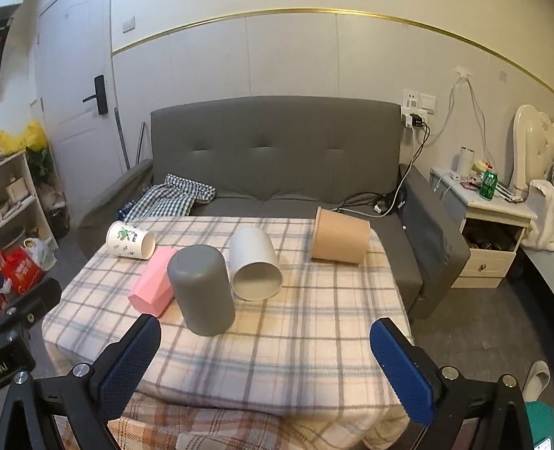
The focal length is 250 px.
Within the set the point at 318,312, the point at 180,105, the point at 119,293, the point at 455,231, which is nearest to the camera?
the point at 318,312

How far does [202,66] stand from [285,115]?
490 millimetres

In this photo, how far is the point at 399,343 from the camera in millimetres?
80

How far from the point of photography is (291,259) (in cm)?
43.0

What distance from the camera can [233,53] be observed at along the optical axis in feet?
3.121

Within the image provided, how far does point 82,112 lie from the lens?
1.169 meters

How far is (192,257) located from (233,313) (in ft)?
0.317

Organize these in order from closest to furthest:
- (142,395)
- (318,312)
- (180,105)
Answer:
(142,395) → (318,312) → (180,105)

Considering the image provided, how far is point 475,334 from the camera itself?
29.14 inches

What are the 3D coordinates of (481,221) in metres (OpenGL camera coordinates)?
(0.939, 0.039, -0.870)

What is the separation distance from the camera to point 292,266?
0.415 m

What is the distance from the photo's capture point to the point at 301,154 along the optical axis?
1.024 metres

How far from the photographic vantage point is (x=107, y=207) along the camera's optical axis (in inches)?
35.76

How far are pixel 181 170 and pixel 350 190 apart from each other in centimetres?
78.1

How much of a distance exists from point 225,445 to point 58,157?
7.282 feet

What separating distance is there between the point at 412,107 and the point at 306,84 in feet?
1.593

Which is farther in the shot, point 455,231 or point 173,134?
point 173,134

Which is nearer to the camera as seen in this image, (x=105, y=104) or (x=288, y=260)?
(x=288, y=260)

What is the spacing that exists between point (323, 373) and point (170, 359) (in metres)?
0.185

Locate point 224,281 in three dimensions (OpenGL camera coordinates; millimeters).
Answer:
(-59, -63, -276)

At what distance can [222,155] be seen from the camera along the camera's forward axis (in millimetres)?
1083

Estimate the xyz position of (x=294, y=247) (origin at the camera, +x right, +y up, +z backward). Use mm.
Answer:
(31, -40, -460)

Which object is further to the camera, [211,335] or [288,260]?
[288,260]
